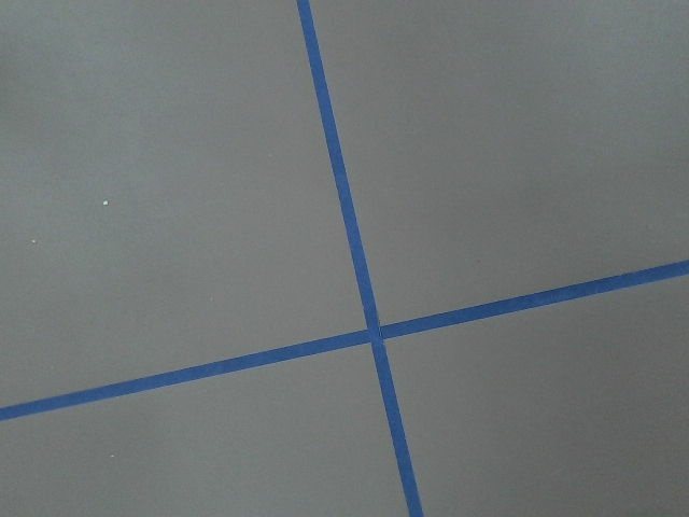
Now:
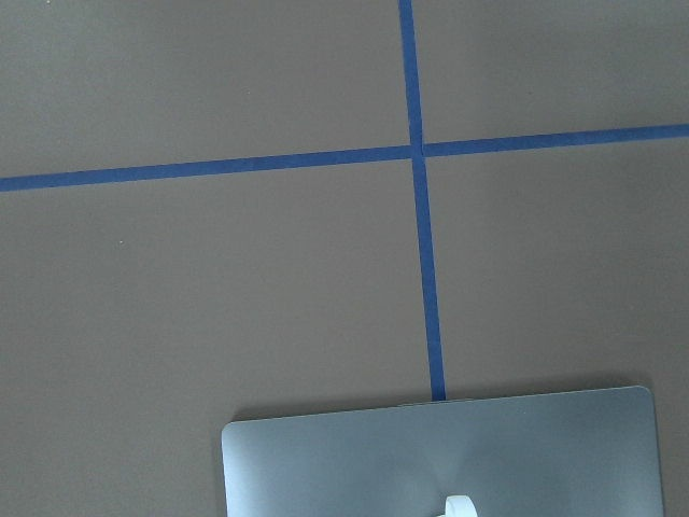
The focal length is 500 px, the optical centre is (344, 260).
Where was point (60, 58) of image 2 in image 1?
[48, 291]
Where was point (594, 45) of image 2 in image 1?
[535, 205]
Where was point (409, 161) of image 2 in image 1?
[369, 345]
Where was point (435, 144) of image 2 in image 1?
[391, 325]
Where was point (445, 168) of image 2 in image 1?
[404, 348]
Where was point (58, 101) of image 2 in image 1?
[49, 330]
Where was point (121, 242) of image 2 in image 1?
[112, 456]
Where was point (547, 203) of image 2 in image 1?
[513, 370]
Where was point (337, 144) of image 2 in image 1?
[298, 338]
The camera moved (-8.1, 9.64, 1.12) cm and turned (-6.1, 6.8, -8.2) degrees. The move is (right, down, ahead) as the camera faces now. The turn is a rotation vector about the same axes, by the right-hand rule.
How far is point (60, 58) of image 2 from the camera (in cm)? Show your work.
Same point in image 1: (48, 291)
Lens distortion: small
Without the rotation = (48, 291) rotated by (6.1, -6.8, 8.2) degrees = (-37, 187)
Parallax in y = 187 - 58 = 129 px
Pixels from centre = 187 - 260 = -73 px
Depth = (focal length · move down - pixels from centre · move ahead) / parallax = (500 · 9.64 - (-73) · 1.12) / 129 = (4820 - (-81.76)) / 129 = 4901.76 / 129 = 38.0 cm
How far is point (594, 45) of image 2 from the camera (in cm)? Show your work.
Same point in image 1: (535, 205)
Lens distortion: small
Without the rotation = (535, 205) rotated by (6.1, -6.8, 8.2) degrees = (481, 177)
Parallax in y = 177 - 45 = 132 px
Pixels from centre = 177 - 260 = -83 px
Depth = (focal length · move down - pixels from centre · move ahead) / parallax = (500 · 9.64 - (-83) · 1.12) / 132 = (4820 - (-92.96)) / 132 = 4912.96 / 132 = 37.2 cm
